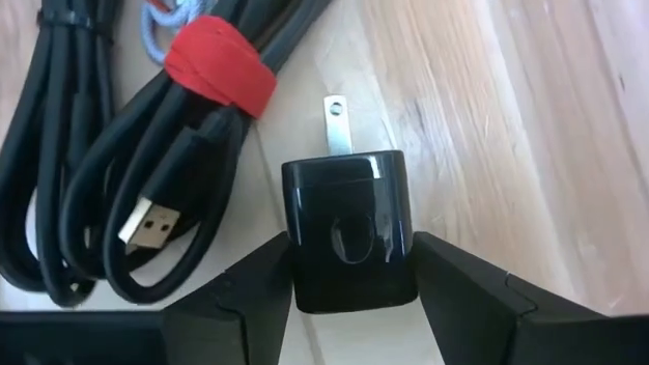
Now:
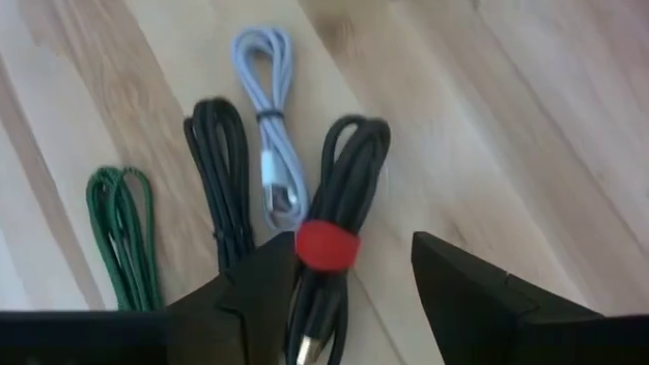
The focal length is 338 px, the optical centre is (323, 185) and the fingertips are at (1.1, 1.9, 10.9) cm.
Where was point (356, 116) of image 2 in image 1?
out of view
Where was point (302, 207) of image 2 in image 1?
[192, 10]
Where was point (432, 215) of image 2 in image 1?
[390, 86]
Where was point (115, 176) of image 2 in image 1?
out of view
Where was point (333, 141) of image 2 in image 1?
out of view
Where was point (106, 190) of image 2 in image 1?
out of view
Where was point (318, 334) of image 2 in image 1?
[172, 203]
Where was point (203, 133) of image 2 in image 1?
out of view
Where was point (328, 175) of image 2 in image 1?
out of view
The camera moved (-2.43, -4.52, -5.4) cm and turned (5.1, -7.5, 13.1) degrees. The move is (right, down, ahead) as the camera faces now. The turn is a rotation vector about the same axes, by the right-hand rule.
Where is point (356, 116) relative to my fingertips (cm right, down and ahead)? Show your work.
Match in image 1: out of view, so can't triangulate
Estimated depth ≈ 16.6 cm
Right of the camera = (x - centre x) * depth / focal length = (356 - 323) * 16.6 / 338 = 1.6 cm
Down from the camera = (y - centre y) * depth / focal length = (116 - 185) * 16.6 / 338 = -3.4 cm
Offset = (right, down, depth) - fingertips = (1.6, -3.4, 16.6) - (1.1, 1.9, 10.9) = (0.5, -5.3, 5.7) cm
If I closed now, would that point be between the fingertips? no
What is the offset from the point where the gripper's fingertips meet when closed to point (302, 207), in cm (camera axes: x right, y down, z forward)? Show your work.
Match in image 1: (192, 10)
Lens distortion: small
With the camera's turn undone = (192, 10) rotated by (-5.1, 7.5, -13.1) degrees = (215, 79)
Shift in y = 79 - 207 = -128 px
Pixels from centre = 79 - 185 = -106 px
Depth = (focal length * move down - pixels from centre * move ahead) / shift = (338 * (-4.52) - (-106) * (-5.4)) / (-128) = (-1527.76 - 572.4) / (-128) = -2100.16 / (-128) = 16.4 cm
Right of the camera = (x - centre x) * depth / focal length = (302 - 323) * 16.4 / 338 = -1.0 cm
Down from the camera = (y - centre y) * depth / focal length = (207 - 185) * 16.4 / 338 = 1.1 cm
Offset = (right, down, depth) - fingertips = (-1.0, 1.1, 16.4) - (1.1, 1.9, 10.9) = (-2.1, -0.8, 5.5) cm
If I closed now, would that point be between the fingertips? no
